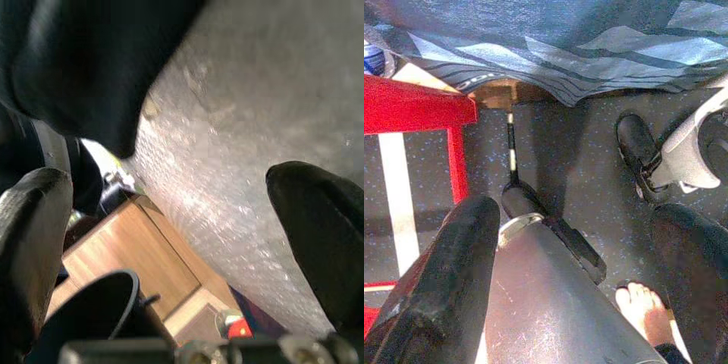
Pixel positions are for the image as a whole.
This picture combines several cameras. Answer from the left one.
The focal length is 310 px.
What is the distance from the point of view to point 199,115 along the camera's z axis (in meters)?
0.133

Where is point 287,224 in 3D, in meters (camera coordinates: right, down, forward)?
(0.031, 0.013, 0.094)

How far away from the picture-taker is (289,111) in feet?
0.314

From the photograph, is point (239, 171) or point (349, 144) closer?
point (349, 144)

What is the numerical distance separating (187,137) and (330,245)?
3.83 inches

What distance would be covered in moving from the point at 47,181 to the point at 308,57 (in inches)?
2.95

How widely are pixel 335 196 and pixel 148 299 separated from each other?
475mm

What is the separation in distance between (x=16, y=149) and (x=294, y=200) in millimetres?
429

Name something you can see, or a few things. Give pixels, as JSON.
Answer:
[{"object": "garment", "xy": [83, 68]}]

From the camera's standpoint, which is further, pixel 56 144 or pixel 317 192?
pixel 56 144

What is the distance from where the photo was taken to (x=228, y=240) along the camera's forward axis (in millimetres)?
212

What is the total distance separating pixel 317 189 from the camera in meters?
0.078

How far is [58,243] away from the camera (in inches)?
3.37

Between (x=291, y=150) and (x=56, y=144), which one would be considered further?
(x=56, y=144)

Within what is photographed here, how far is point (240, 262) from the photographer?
223 millimetres

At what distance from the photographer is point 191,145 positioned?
0.526ft

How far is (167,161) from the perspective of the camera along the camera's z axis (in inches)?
8.33

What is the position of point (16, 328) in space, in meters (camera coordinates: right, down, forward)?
(-0.034, 0.030, 0.061)
